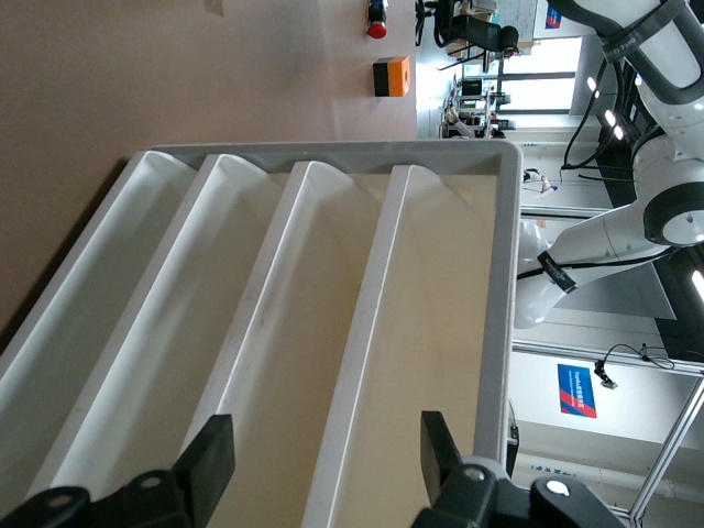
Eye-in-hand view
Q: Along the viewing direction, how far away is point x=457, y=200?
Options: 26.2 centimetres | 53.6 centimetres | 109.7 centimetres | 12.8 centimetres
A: 26.2 centimetres
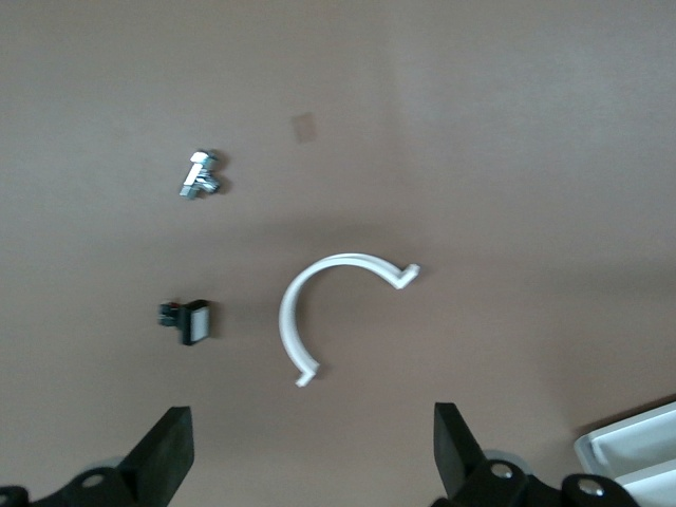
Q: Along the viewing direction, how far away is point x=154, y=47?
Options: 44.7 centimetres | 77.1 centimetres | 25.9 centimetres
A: 44.7 centimetres
